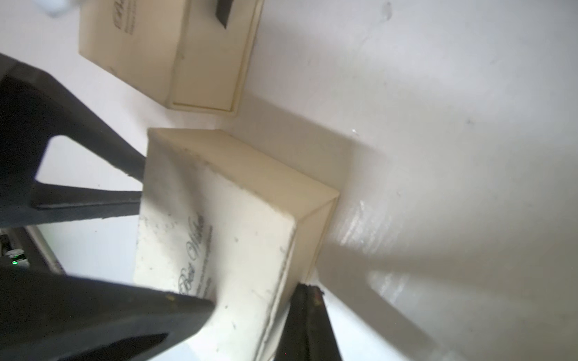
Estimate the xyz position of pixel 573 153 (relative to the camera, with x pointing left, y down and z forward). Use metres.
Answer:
(-0.074, -0.007, 0.057)

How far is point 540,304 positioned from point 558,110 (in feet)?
0.172

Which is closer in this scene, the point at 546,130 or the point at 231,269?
the point at 546,130

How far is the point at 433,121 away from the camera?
71 millimetres

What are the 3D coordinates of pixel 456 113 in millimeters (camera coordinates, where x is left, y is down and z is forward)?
(-50, -19, 67)

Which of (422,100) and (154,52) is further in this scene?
(154,52)

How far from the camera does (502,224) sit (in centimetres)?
6.7

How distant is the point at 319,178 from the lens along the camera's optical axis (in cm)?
9.6

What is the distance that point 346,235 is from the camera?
0.095m

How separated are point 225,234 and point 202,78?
61 millimetres

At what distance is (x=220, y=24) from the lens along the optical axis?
0.093 metres

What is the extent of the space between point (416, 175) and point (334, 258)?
0.152 ft

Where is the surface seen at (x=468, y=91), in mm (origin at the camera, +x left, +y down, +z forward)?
(-53, -24, 65)

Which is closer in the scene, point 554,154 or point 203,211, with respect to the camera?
point 554,154

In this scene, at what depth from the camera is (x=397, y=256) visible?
85mm

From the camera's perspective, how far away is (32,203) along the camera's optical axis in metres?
0.124

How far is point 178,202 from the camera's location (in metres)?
0.099

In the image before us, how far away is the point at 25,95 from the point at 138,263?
3.17 inches

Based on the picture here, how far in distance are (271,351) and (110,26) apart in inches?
6.01

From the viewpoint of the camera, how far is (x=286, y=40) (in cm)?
9.3

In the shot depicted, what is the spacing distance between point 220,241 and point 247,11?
0.291 ft
